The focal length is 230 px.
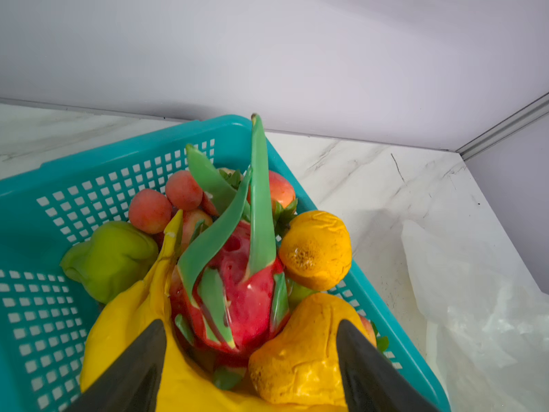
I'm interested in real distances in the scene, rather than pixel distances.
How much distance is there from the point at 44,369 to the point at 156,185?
0.160 metres

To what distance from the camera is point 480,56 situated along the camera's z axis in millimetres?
425

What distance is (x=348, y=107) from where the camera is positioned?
1.502 ft

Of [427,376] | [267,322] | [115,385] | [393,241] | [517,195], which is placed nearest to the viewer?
[115,385]

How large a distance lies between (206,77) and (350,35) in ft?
0.689

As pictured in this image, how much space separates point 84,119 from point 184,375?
1.088 ft

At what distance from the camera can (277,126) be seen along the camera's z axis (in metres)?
0.456

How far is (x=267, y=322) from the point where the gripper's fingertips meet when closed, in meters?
0.080

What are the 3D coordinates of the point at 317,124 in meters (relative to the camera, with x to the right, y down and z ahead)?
(0.085, -0.155, 0.479)

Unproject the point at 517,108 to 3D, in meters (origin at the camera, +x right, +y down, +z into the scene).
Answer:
(0.569, -0.215, 0.597)

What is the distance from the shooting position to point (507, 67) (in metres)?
0.464

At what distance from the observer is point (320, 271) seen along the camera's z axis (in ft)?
0.597

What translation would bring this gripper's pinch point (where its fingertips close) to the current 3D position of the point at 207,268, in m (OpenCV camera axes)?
(-0.038, -0.009, 0.063)

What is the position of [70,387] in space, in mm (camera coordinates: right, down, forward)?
(-146, 122, 154)

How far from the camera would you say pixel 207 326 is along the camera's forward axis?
6.17 inches

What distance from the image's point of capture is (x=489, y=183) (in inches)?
26.76

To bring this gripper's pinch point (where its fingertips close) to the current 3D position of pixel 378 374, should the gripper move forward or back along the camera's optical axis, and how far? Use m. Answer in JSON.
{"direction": "back", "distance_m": 0.024}

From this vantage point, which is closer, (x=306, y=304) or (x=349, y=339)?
(x=349, y=339)

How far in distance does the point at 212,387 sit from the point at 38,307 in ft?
0.478

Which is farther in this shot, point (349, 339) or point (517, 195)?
point (517, 195)

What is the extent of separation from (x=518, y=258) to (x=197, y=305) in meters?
0.732

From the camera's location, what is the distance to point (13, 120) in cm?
25.7

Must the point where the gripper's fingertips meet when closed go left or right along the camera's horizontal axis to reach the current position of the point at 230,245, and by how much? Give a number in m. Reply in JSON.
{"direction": "left", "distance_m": 0.022}

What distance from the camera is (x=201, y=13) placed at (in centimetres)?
26.0

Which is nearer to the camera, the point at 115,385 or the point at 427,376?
the point at 115,385

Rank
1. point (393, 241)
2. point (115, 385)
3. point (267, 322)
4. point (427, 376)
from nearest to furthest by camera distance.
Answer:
point (115, 385), point (267, 322), point (427, 376), point (393, 241)

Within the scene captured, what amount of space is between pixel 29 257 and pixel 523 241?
929 millimetres
